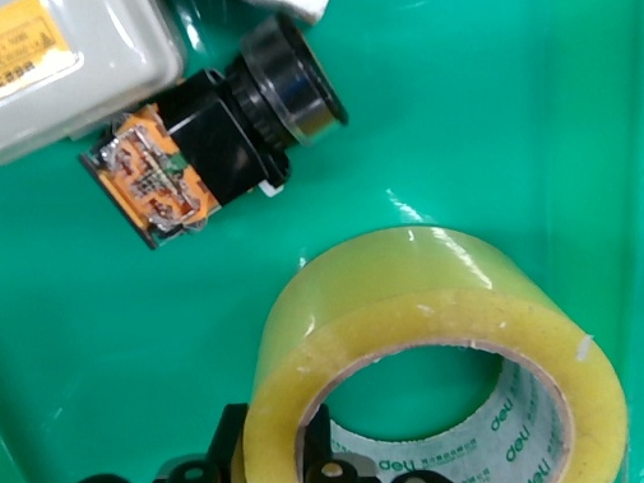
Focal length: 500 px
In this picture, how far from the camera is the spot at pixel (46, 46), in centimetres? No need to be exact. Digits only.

10

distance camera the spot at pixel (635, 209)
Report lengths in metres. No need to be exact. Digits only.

0.15

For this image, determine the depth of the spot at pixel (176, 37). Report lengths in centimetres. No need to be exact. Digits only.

12

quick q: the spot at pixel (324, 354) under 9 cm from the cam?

no

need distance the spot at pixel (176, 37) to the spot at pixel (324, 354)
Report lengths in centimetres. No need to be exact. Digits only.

9

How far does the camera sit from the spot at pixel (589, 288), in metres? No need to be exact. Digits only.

0.17

